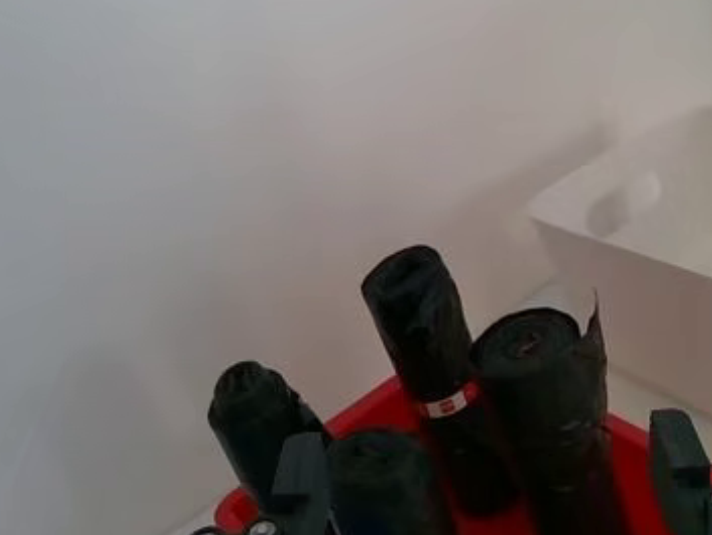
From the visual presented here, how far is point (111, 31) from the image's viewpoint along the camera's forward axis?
1.486 ft

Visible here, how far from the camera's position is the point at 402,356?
402 mm

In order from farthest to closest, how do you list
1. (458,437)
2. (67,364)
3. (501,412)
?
(67,364) → (458,437) → (501,412)

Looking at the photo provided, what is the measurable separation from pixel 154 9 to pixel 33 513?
30.4 centimetres

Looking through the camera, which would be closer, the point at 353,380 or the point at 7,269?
the point at 7,269

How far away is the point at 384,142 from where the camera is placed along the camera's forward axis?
55.0 centimetres

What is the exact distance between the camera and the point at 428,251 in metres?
0.410

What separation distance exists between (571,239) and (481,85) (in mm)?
153

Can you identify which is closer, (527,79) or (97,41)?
(97,41)

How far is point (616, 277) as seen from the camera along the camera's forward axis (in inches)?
18.17

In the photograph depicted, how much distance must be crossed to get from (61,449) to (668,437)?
0.418m

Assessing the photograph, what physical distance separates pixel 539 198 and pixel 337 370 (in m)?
0.188

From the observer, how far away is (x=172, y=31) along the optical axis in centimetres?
46.7

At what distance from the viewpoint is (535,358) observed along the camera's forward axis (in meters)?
0.306

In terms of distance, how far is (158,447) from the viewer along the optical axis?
1.755 feet

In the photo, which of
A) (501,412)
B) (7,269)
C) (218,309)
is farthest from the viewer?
(218,309)

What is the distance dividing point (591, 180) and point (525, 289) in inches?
4.82

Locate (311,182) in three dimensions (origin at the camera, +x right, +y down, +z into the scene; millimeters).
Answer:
(-29, -57, 534)

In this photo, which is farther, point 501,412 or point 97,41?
point 97,41

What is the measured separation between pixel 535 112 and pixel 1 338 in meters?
0.393

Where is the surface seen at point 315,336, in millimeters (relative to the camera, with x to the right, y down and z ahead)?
(-27, 46, 567)

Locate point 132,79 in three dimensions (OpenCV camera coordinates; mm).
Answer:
(-127, -108, 465)

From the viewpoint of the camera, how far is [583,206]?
1.816 feet
